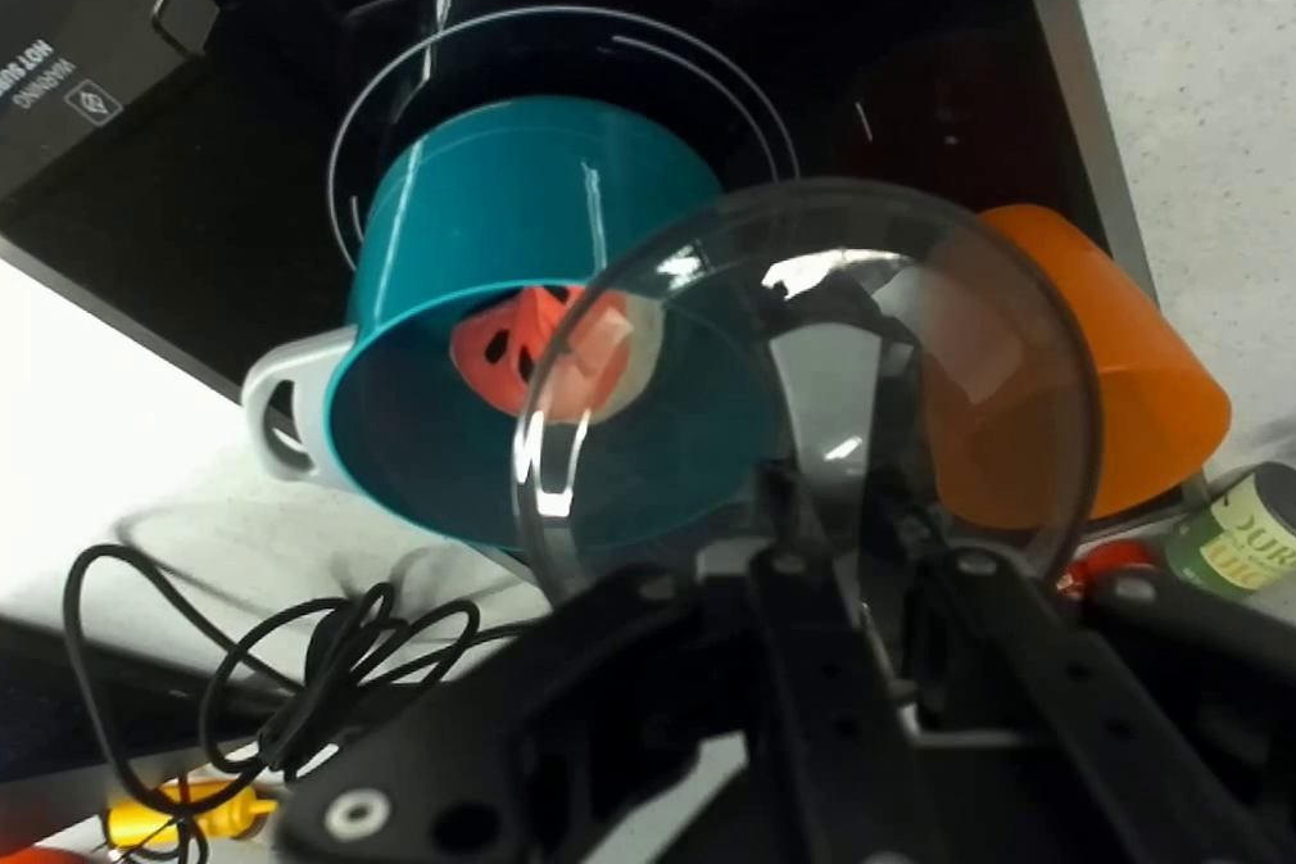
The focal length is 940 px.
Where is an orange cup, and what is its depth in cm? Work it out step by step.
Location: (1163, 397)
Endpoints: (1075, 228), (1171, 487)
Apparent size = sqrt((1171 - 1075)**2 + (487 - 228)**2) = 276 px
Physical size ~ 8.3 cm
Distance from the camera = focal length * physical size / apparent size = 940 * 8.3 / 276 = 28.3 cm
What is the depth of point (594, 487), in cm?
19.0
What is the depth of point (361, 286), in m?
0.230
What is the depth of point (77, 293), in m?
0.307
